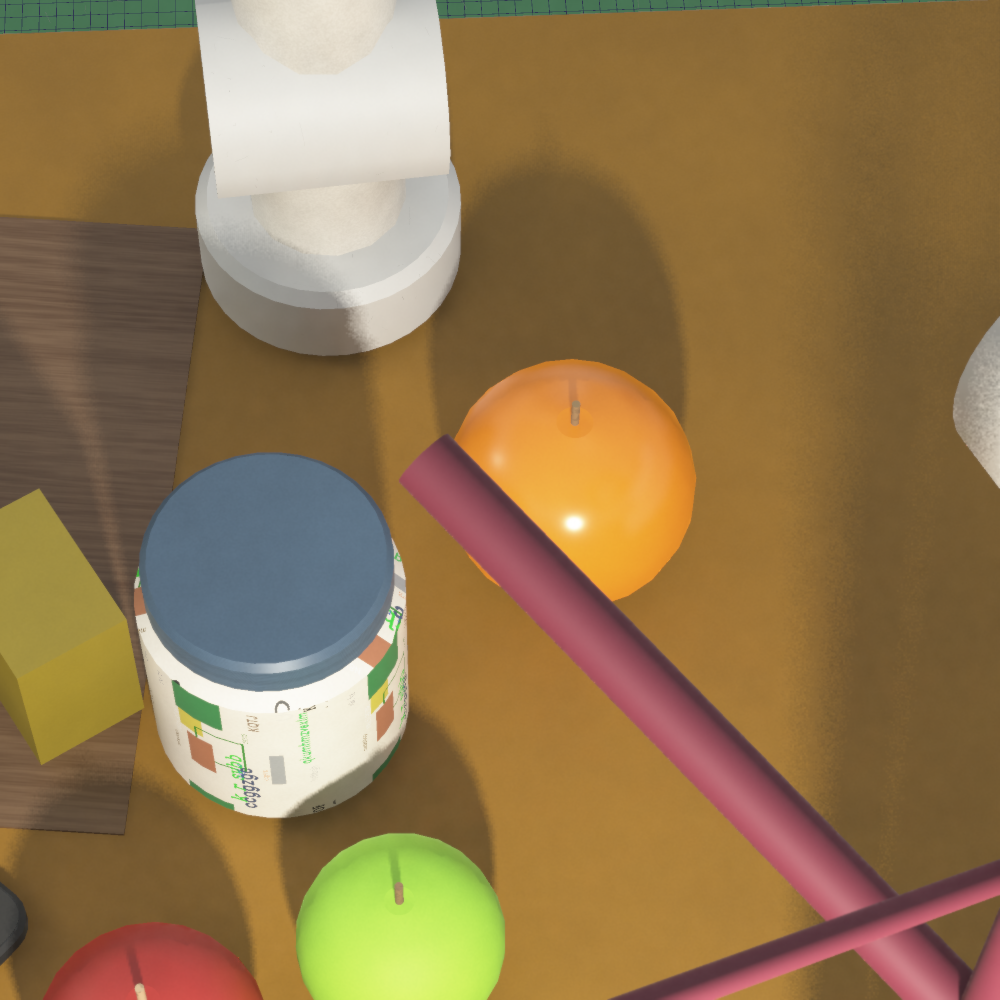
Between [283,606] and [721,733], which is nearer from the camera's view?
[721,733]

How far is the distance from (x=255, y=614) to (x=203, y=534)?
3.0cm

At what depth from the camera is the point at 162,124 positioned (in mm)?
1004

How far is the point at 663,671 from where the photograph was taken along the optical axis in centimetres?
52.1

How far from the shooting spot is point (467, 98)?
1012 millimetres

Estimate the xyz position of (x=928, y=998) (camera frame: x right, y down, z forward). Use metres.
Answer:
(0.077, 0.089, 0.513)

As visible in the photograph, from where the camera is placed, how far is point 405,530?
36.28 inches

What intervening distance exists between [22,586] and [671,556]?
198 mm

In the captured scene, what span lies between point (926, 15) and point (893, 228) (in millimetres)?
97

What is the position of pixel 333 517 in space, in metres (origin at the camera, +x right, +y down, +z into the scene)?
(-0.047, 0.005, 0.812)

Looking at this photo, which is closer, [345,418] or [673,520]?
[673,520]

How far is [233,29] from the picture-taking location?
864mm

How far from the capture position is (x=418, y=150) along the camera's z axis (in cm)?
88.0

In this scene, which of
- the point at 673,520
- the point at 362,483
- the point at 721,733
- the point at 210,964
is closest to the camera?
the point at 721,733

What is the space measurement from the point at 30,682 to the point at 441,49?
225mm

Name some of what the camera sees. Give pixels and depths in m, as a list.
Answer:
- jar [274,634]: 0.793 m

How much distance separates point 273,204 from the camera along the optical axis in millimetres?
918

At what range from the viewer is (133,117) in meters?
1.006
